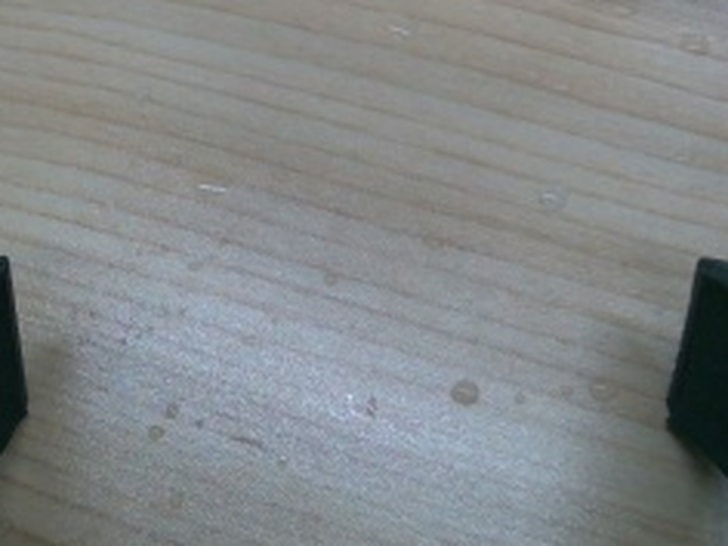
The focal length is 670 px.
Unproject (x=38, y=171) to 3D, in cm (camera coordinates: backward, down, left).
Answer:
(-11.0, -1.8, 5.7)

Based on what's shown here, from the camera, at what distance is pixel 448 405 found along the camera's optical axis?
4.04 inches

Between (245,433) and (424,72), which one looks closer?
(245,433)

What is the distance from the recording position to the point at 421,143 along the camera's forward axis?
0.12m

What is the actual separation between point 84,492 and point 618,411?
78 millimetres

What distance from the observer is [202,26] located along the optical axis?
0.12m

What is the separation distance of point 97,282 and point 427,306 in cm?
5.3

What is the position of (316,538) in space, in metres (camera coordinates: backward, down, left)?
(-0.094, 0.036, 0.007)

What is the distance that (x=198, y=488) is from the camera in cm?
9.4

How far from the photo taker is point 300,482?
0.315ft

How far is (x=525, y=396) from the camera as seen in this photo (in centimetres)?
10.4

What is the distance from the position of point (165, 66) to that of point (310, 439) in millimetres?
73

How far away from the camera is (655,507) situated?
3.95 inches

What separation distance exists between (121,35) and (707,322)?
0.11 meters

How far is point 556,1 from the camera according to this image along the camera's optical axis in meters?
0.14

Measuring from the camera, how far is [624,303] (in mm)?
111

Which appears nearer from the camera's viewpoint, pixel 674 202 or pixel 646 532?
pixel 646 532

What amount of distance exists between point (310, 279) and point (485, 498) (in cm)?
4.1

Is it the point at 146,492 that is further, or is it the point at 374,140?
the point at 374,140

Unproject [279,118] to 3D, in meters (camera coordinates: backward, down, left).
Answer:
(-0.118, -0.028, 0.015)
